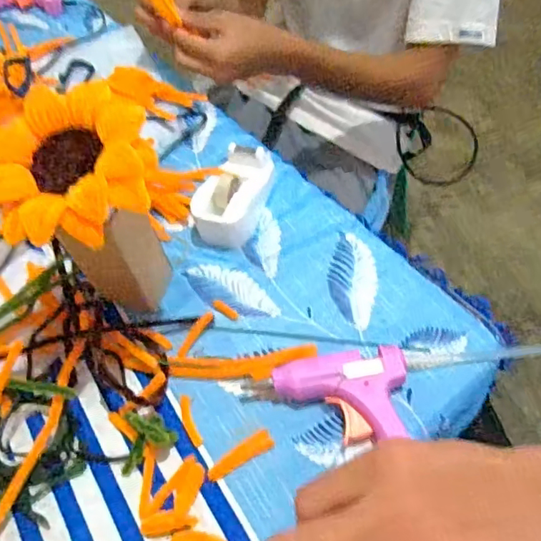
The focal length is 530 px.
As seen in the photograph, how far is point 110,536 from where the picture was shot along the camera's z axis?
1.257 ft

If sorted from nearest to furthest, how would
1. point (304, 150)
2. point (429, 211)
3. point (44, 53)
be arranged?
point (44, 53) < point (304, 150) < point (429, 211)

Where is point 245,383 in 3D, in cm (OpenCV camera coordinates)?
(-2.0, 9.1, 43.0)

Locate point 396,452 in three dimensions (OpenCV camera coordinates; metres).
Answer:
(0.050, 0.072, 0.208)

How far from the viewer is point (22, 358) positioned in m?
0.435

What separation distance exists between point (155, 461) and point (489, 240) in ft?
3.793

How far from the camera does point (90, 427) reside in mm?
425

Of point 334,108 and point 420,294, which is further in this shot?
point 334,108

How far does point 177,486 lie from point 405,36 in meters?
0.642

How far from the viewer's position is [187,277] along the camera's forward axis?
0.491 meters

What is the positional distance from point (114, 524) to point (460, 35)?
0.690 m

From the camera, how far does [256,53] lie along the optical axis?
61.2 cm

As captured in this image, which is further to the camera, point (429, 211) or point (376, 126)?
point (429, 211)

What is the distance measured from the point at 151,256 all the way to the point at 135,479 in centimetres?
17.5

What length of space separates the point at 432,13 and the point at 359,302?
45.6 centimetres

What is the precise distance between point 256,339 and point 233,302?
4.2 cm

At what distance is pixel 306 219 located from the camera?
50.8cm

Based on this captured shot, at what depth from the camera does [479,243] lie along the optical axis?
4.383 ft

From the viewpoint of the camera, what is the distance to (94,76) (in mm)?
682

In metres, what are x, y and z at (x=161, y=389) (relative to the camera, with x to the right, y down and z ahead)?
(-0.087, 0.095, 0.429)

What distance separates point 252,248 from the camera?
0.500m

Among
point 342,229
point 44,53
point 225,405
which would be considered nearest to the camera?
point 225,405

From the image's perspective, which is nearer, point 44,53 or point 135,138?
point 135,138
